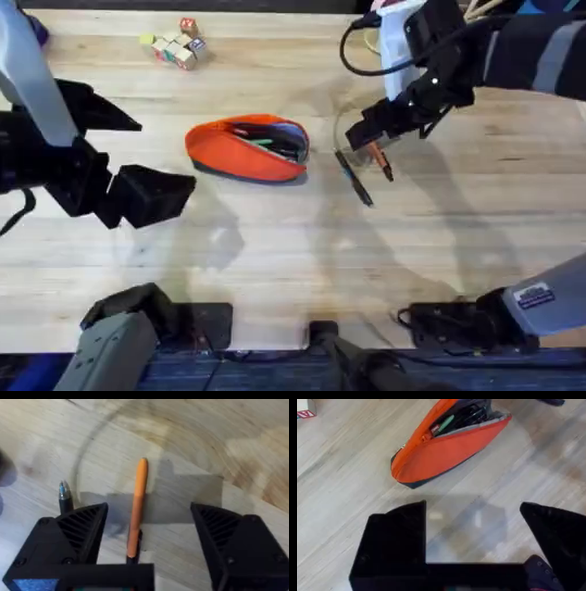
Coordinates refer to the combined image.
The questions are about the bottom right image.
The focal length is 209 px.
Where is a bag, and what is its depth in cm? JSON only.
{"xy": [445, 442], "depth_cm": 33.6}
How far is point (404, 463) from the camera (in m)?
0.35
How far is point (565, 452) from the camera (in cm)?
41.5
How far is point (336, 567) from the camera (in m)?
0.41
